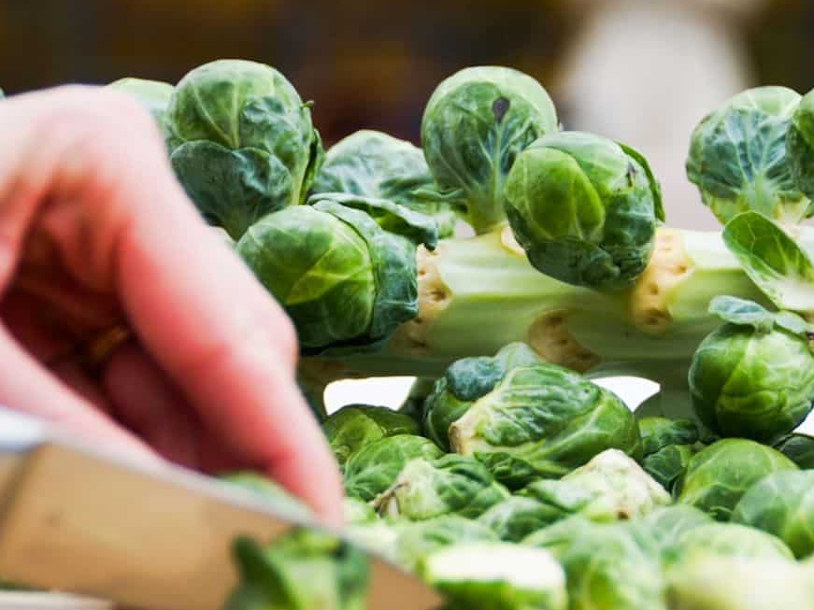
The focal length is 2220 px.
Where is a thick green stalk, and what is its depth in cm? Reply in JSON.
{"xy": [657, 305], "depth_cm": 53.4}
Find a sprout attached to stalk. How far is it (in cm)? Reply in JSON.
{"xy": [340, 269], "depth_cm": 50.9}
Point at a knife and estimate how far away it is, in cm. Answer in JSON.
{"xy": [120, 523], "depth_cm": 36.9}
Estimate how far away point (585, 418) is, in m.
0.51
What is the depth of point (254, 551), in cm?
37.2
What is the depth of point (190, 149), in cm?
52.6
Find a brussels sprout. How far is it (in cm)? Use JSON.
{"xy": [527, 416], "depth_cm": 50.6}
